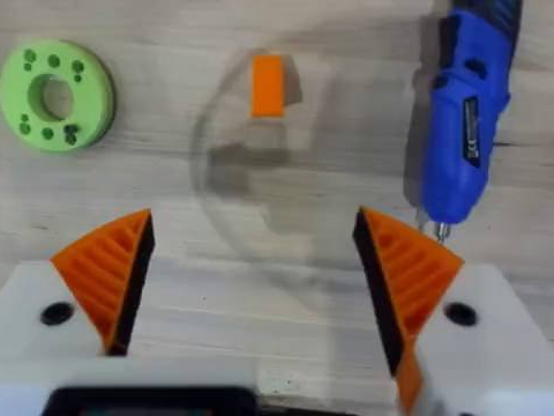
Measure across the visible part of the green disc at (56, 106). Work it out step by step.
Physical span ≈ 8.6 cm
Edge pixels: (56, 41), (56, 151)
Span in pixels = 151 - 41 = 110 px
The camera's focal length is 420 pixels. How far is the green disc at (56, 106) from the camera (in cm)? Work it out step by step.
Depth = focal length × physical span / span in pixels = 420 × 8.6 / 110 = 32.8 cm
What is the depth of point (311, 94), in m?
0.342
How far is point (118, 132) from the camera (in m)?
0.361
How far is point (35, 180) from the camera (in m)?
0.377
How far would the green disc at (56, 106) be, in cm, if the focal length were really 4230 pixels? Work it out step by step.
Depth = focal length × physical span / span in pixels = 4230 × 8.6 / 110 = 330.7 cm
